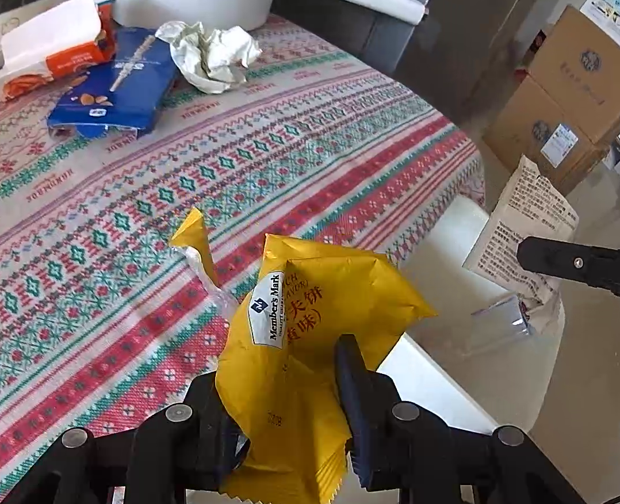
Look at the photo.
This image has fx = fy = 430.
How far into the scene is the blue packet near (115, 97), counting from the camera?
The blue packet near (115, 97) sits about 0.226 m away.
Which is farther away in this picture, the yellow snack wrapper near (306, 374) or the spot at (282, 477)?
That would be the yellow snack wrapper near (306, 374).
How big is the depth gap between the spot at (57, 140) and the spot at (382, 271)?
0.111 m behind.
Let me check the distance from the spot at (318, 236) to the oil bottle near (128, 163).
I'd need a view that shows the oil bottle, and this one doesn't.
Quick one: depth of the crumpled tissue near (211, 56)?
Depth: 0.263 m.
